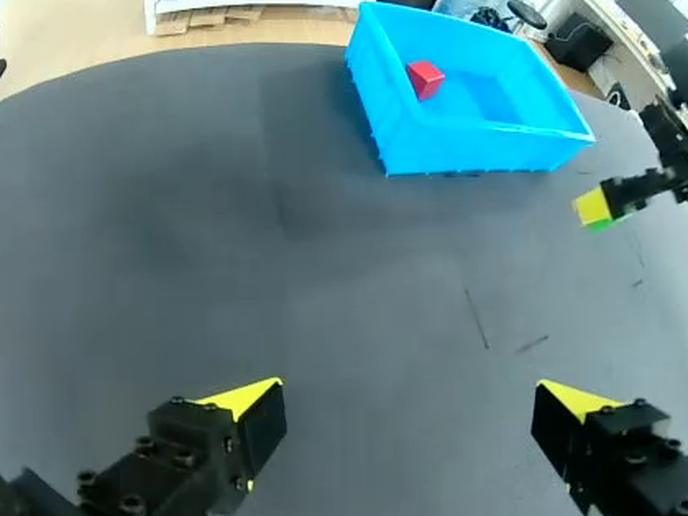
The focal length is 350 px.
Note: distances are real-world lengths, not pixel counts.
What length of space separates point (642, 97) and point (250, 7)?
2.737 m

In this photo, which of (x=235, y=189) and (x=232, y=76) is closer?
(x=235, y=189)

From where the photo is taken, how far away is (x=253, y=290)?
21.7 cm

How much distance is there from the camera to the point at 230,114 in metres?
0.265

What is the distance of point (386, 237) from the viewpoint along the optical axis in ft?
0.828

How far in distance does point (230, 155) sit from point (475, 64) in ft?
1.001

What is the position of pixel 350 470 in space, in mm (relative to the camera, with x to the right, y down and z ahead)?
(-1, 130, 185)

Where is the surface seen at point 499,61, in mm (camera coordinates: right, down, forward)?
(183, -247, 347)

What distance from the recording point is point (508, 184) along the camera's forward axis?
30.6cm

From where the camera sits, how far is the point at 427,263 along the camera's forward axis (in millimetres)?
252

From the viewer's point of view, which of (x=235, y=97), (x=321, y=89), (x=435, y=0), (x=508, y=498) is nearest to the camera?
(x=508, y=498)

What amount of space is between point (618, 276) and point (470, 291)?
22.1 cm

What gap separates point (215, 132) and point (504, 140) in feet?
0.774

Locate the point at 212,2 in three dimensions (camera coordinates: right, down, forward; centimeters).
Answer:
(-67.4, -115.4, 119.5)

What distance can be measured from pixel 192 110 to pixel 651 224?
24.17 inches

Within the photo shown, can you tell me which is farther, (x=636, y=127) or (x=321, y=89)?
(x=636, y=127)

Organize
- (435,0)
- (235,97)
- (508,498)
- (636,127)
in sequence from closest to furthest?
(508,498) < (235,97) < (636,127) < (435,0)

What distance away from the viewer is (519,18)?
4.984ft

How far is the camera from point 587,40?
5.787 ft

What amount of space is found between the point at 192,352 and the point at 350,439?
110 mm

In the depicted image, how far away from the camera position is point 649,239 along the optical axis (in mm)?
357

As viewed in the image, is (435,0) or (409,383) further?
(435,0)

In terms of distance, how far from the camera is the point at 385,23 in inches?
11.01
